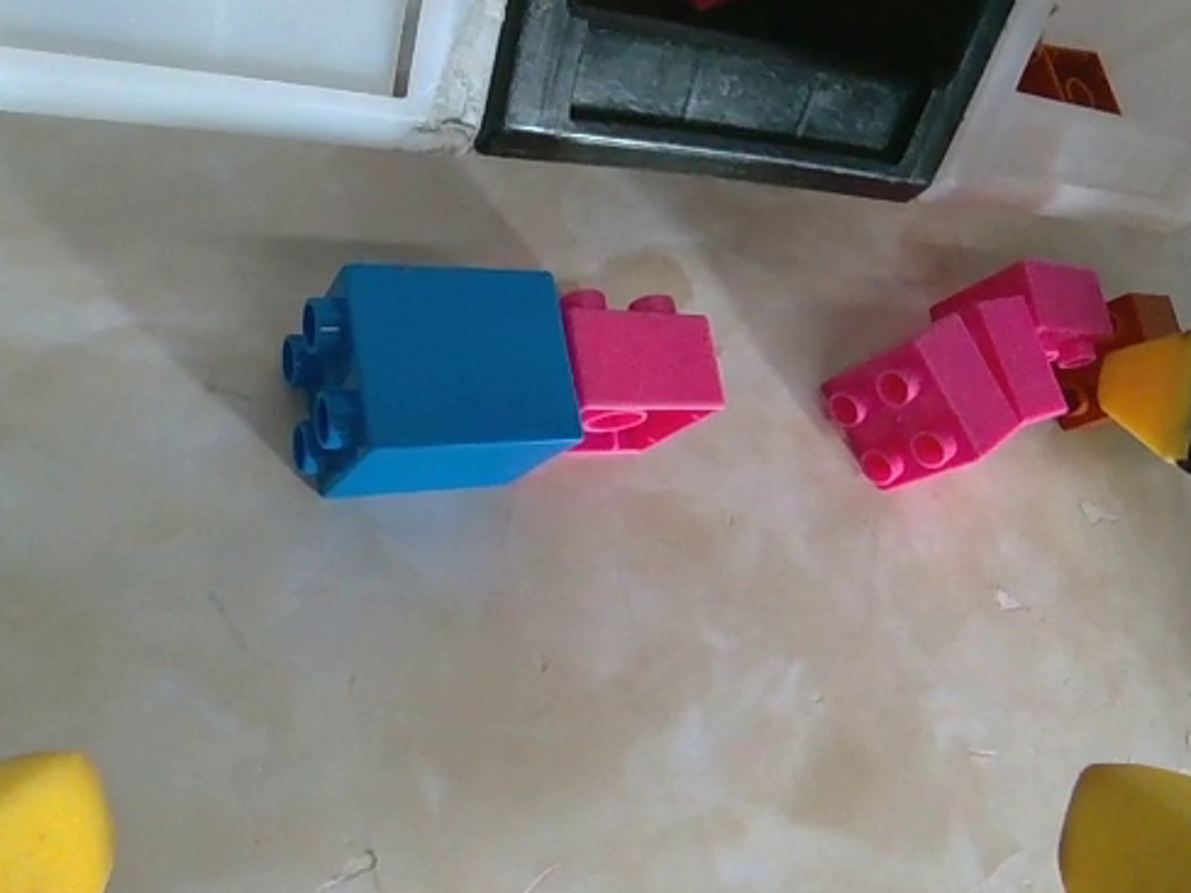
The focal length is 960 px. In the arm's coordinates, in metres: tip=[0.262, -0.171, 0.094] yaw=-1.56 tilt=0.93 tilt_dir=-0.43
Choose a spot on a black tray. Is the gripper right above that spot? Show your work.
Black tray: at (740, 108)
Spot straight below the gripper: (341, 810)
Offset right in the image ≈ 0.058 m
Offset up in the image ≈ 0.138 m
Image right, in the arm's axes = (cos(yaw), sin(yaw)) = (cos(-1.56), sin(-1.56)) = (0.011, -1.000)
Image up, in the arm's axes = (-sin(yaw), cos(yaw)) = (1.000, 0.011)
Move = offset right × image right + offset up × image up = 0.058 × (0.011, -1.000) + 0.138 × (1.000, 0.011) = (0.139, -0.056) m
New position = tip + move = (0.262, -0.171) + (0.139, -0.056) = (0.401, -0.227) m
Distance to move = √(0.139² + (-0.056)²) = 0.150 m
Lined up (within 0.02 m)? 0.150 ≥ 0.02, so no
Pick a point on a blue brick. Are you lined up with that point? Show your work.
Blue brick: at (435, 379)
Spot straight below the gripper: (341, 810)
Offset right in the image ≈ 0.000 m
Offset up in the image ≈ 0.066 m
Image right, in the arm's axes = (cos(yaw), sin(yaw)) = (cos(-1.56), sin(-1.56)) = (0.011, -1.000)
Image up, in the arm's axes = (-sin(yaw), cos(yaw)) = (1.000, 0.011)
Move = offset right × image right + offset up × image up = 0.000 × (0.011, -1.000) + 0.066 × (1.000, 0.011) = (0.066, 0.001) m
New position = tip + move = (0.262, -0.171) + (0.066, 0.001) = (0.328, -0.170) m
Distance to move = √(0.066² + 0.001²) = 0.066 m
Lined up (within 0.02 m)? 0.066 ≥ 0.02, so no
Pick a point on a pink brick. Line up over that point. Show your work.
Pink brick: at (640, 374)
Spot straight below the gripper: (341, 810)
Offset right in the image ≈ 0.038 m
Offset up in the image ≈ 0.076 m
Image right, in the arm's axes = (cos(yaw), sin(yaw)) = (cos(-1.56), sin(-1.56)) = (0.011, -1.000)
Image up, in the arm's axes = (-sin(yaw), cos(yaw)) = (1.000, 0.011)
Move = offset right × image right + offset up × image up = 0.038 × (0.011, -1.000) + 0.076 × (1.000, 0.011) = (0.076, -0.037) m
New position = tip + move = (0.262, -0.171) + (0.076, -0.037) = (0.338, -0.208) m
Distance to move = √(0.076² + (-0.037)²) = 0.085 m
Lined up to begin with (within 0.02 m)? 0.085 ≥ 0.02, so no
